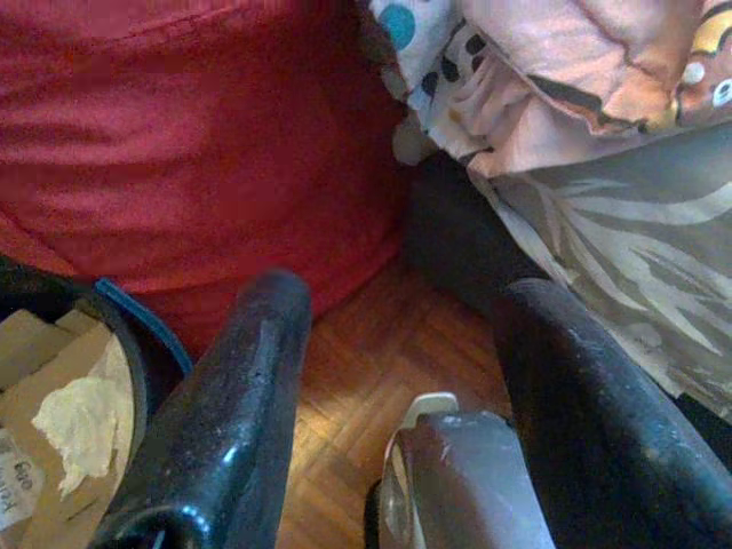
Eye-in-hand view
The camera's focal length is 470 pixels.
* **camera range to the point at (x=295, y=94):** 34.7 centimeters.
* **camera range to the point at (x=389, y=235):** 60.8 centimeters.
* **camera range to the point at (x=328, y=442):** 58.8 centimeters.
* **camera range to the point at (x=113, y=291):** 36.1 centimeters.
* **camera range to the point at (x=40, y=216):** 28.6 centimeters.
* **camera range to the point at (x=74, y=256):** 32.9 centimeters.
